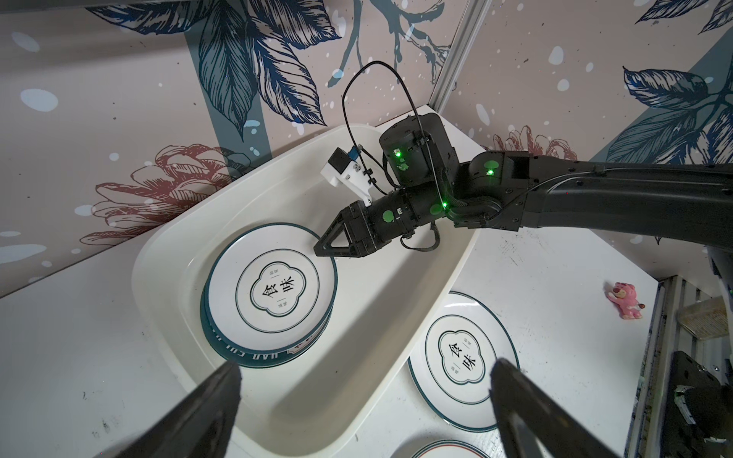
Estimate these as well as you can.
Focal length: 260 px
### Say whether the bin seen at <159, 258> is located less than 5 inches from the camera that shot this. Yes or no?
no

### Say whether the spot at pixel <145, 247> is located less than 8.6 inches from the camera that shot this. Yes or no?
no

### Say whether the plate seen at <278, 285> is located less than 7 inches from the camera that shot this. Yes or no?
no

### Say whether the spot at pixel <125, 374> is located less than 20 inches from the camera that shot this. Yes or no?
yes

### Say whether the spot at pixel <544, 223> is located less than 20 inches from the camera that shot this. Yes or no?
yes

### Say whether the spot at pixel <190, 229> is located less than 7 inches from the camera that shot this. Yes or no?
no

